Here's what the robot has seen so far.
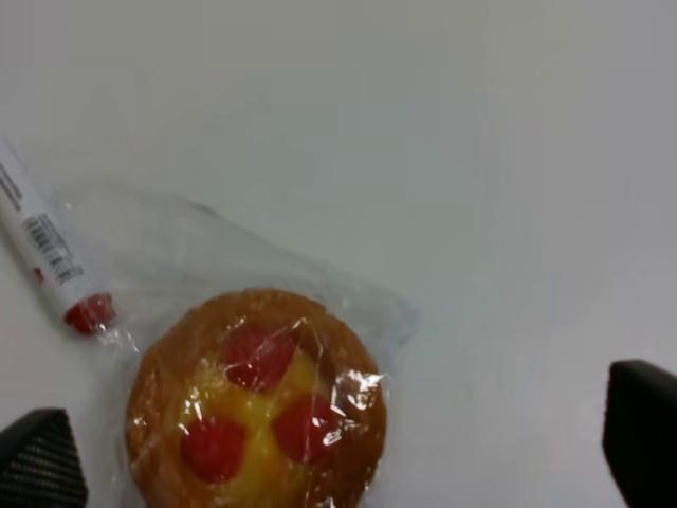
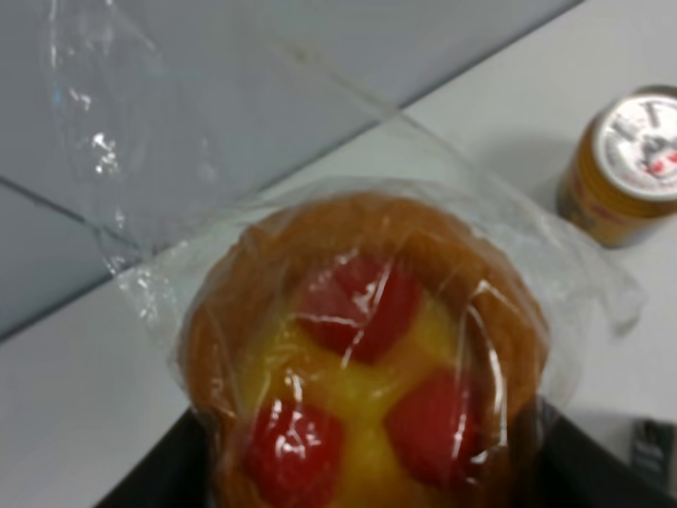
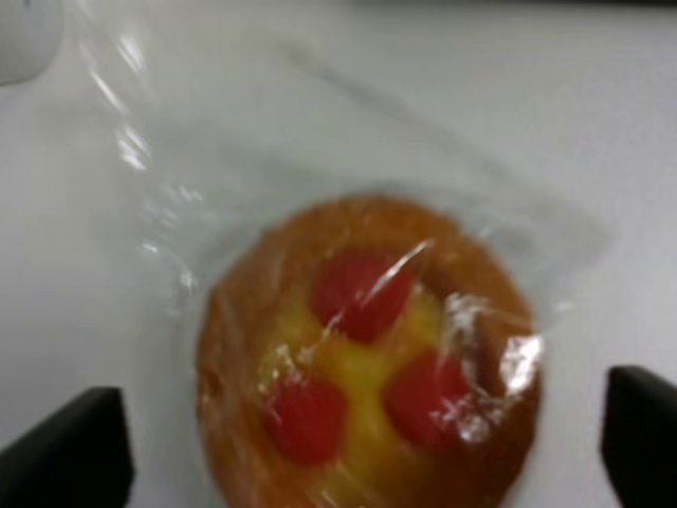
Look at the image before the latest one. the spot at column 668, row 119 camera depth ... 12 inches
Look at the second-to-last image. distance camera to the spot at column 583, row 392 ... 14 inches
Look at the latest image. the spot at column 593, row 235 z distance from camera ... 6 inches
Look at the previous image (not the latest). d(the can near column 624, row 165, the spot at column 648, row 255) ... 4 inches
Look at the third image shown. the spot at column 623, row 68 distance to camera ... 6 inches
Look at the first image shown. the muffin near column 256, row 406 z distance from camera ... 7 inches
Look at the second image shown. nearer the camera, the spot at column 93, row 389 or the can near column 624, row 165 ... The can near column 624, row 165
